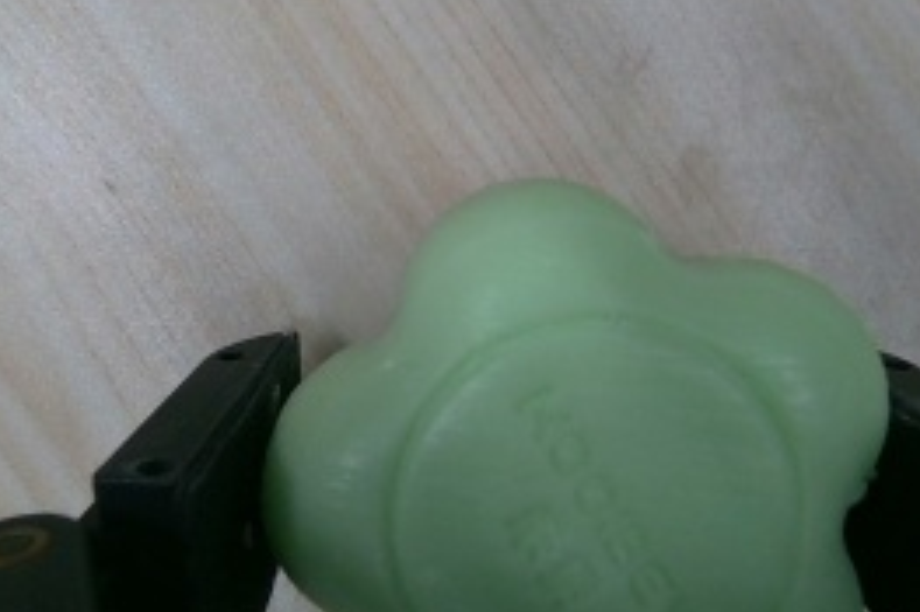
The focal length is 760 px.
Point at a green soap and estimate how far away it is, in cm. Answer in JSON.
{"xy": [564, 477], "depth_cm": 7.1}
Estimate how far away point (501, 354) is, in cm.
6.0
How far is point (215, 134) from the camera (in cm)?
10.3
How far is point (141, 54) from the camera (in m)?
0.102
